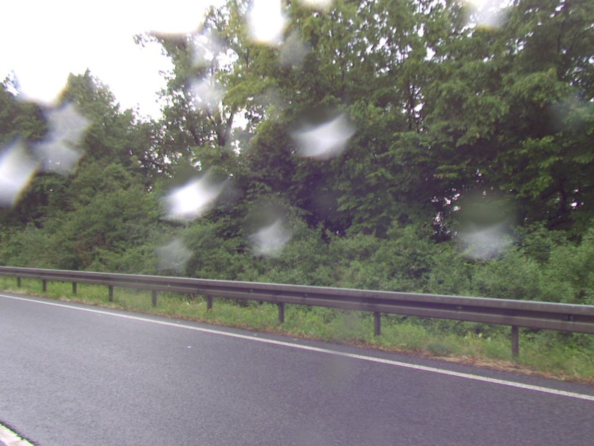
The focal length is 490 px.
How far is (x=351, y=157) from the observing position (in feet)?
42.2

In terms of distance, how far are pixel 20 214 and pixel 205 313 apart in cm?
2146

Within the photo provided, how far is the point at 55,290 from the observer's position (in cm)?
1618

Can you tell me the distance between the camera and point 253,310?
33.2 feet

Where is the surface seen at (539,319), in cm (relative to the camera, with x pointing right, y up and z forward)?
(281, -109, 568)

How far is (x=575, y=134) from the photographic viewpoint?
9.88 metres

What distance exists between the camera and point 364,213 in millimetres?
11440

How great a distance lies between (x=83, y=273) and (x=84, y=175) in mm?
9010

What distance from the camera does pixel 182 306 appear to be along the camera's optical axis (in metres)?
11.8

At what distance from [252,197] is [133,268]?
14.0 ft

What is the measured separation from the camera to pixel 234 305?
1167 cm

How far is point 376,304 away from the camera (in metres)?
7.22

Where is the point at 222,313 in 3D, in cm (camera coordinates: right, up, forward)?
(-146, -174, 976)

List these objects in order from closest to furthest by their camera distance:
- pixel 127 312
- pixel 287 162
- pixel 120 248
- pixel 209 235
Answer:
pixel 127 312 → pixel 209 235 → pixel 287 162 → pixel 120 248

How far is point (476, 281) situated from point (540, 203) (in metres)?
2.73

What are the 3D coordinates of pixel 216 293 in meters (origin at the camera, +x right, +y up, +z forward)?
(-1.58, -1.33, 9.63)

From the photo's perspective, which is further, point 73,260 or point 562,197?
point 73,260

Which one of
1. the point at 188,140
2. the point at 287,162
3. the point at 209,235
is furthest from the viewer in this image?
the point at 188,140

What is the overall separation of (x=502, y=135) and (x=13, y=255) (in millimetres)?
22494

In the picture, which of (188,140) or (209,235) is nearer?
(209,235)

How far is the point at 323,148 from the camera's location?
12.7m

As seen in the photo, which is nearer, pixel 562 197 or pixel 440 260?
pixel 440 260

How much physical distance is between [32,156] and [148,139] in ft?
22.7
